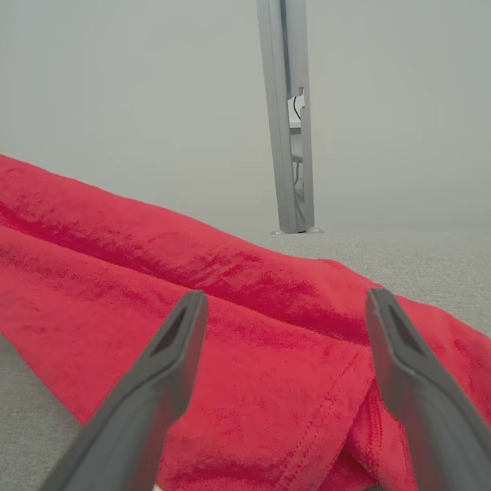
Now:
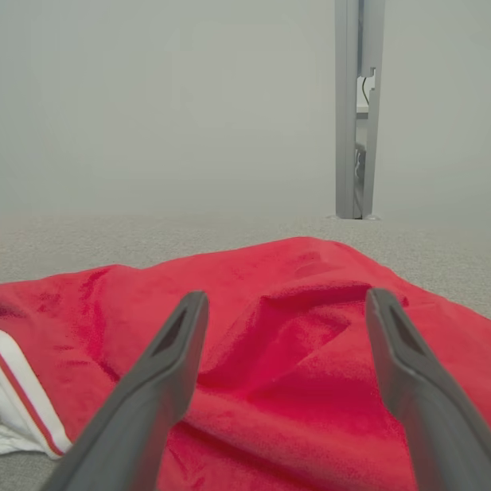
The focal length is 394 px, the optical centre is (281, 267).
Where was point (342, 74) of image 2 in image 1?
[273, 94]
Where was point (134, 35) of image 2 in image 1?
[61, 63]
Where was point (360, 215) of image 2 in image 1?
[303, 228]
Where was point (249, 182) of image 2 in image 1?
[192, 202]
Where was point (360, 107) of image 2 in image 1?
[292, 122]
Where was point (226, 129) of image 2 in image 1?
[164, 151]
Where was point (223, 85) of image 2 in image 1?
[156, 109]
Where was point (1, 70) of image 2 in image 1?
out of view
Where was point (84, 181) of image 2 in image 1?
hidden
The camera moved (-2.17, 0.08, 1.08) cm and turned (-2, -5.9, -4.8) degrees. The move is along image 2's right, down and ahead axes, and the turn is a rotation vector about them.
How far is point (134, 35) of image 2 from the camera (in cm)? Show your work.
In image 1: (61, 63)
Lens distortion: small
Without the rotation = (61, 63) rotated by (2, 5.9, 4.8) degrees = (125, 40)
Shift in x = 125 - 134 = -9 px, too small to triangulate
Depth: about 71.2 cm
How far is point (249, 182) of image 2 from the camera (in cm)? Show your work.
In image 1: (192, 202)
Lens distortion: small
Without the rotation = (192, 202) rotated by (2, 5.9, 4.8) degrees = (240, 184)
Shift in x = 240 - 249 = -9 px, too small to triangulate
Depth: about 80.2 cm
